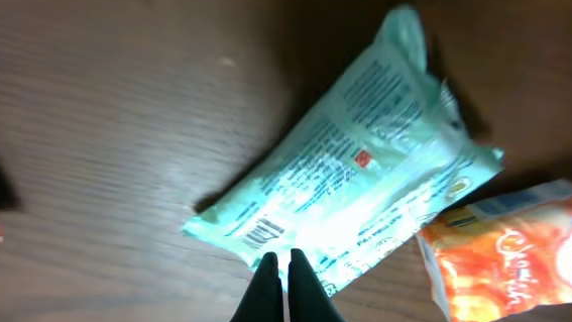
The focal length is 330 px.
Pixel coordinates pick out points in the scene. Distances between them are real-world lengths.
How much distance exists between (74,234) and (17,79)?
0.08m

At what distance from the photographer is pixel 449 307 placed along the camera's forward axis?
0.513ft

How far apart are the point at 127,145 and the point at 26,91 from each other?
0.05 m

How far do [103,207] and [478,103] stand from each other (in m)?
0.18

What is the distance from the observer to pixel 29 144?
5.75 inches

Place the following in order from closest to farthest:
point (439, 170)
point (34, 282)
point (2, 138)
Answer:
point (439, 170), point (2, 138), point (34, 282)

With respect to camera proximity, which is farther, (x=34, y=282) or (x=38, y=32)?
(x=34, y=282)

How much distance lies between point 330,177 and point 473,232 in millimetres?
72

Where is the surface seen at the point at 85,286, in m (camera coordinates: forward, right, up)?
(0.174, -0.109, -0.068)

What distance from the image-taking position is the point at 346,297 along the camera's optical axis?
0.608 feet

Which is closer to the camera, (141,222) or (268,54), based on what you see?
(268,54)

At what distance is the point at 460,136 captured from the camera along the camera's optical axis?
120 millimetres

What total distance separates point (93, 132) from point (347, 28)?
0.12 metres

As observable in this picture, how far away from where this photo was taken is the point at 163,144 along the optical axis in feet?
0.49

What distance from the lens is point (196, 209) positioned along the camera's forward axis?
0.16 meters

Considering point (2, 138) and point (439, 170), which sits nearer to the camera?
point (439, 170)

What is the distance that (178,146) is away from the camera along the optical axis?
15.0 cm

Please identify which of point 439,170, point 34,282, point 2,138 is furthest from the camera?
point 34,282

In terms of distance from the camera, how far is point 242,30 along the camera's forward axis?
0.14 meters

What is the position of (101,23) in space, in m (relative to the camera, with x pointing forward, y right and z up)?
(0.131, -0.076, 0.056)

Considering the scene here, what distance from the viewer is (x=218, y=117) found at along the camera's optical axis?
14.7cm

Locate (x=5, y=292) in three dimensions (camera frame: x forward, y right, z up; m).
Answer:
(0.172, -0.152, -0.071)

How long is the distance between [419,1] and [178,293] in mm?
185
